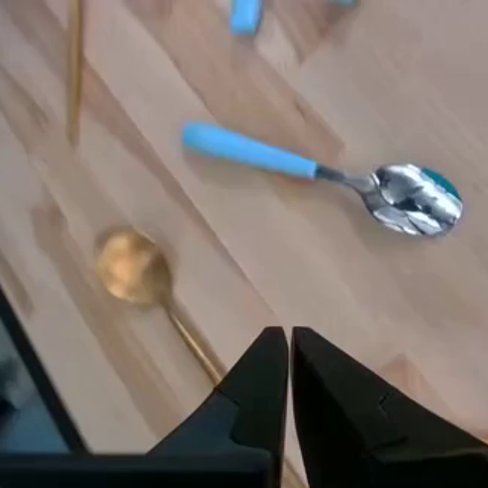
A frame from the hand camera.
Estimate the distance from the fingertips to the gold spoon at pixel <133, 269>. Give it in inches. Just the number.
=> 7.6
